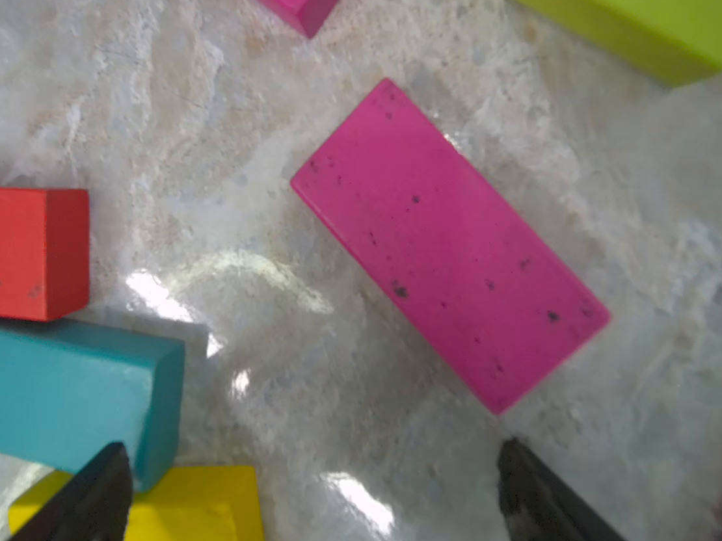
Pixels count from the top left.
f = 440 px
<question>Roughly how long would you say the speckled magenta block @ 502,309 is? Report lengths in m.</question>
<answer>Around 0.06 m.</answer>
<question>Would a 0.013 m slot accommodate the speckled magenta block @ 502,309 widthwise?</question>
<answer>No.</answer>
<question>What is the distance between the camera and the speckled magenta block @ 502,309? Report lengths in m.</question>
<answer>Around 0.09 m.</answer>
